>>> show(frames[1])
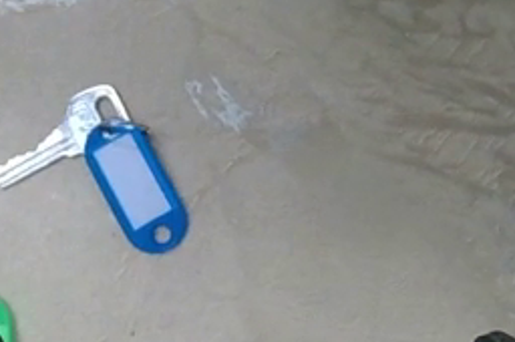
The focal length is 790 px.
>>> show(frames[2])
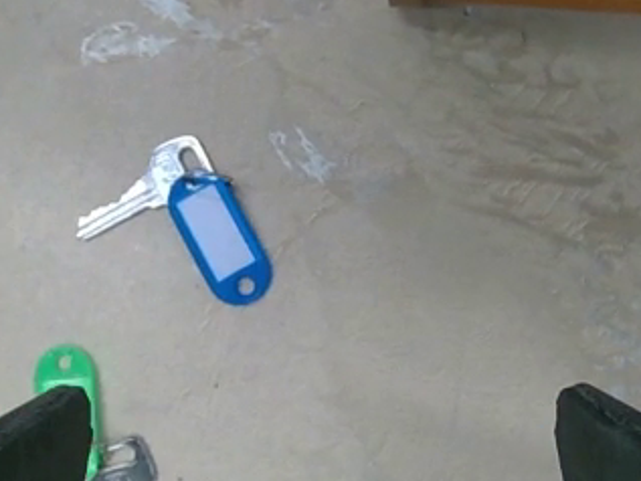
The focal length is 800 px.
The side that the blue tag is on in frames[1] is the left.
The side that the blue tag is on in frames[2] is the left.
